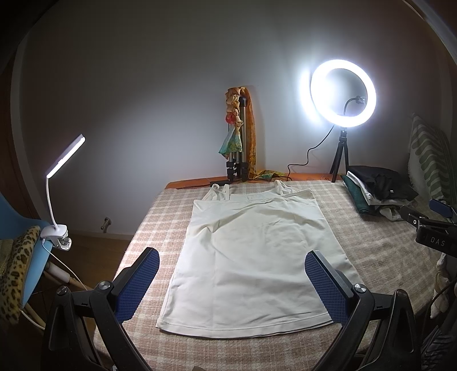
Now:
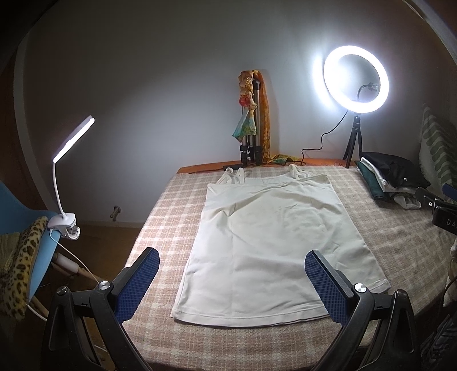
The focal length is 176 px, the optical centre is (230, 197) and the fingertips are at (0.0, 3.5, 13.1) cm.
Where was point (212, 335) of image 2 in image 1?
[195, 345]
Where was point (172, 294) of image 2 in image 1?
[158, 306]
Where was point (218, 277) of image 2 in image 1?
[200, 291]
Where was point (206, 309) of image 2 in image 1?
[189, 321]
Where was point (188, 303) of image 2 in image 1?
[172, 314]
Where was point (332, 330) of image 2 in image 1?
[312, 343]
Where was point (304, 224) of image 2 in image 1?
[285, 240]
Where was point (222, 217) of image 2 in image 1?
[206, 233]
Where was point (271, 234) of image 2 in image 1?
[253, 250]
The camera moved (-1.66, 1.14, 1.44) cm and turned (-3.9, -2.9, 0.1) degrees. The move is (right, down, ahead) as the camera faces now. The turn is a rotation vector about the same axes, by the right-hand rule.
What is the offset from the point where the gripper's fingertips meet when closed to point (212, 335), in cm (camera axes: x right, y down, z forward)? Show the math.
Match in image 1: (195, 345)
Lens distortion: too large to triangulate
Depth by eye: about 18.9 cm
Right of the camera: about -2.5 cm
Down from the camera: about 19.4 cm
From the fingertips = (right, down, depth) - fingertips = (-2.5, 19.4, 18.9) - (0.0, 3.5, 13.1) = (-2.5, 15.9, 5.8) cm
Between the fingers? no
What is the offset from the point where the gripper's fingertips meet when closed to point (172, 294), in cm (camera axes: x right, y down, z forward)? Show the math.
Match in image 1: (158, 306)
Lens distortion: too large to triangulate
Depth by eye: about 24.7 cm
Right of the camera: about -9.6 cm
Down from the camera: about 16.2 cm
From the fingertips = (right, down, depth) - fingertips = (-9.6, 16.2, 24.7) - (0.0, 3.5, 13.1) = (-9.6, 12.7, 11.6) cm
Between the fingers? no
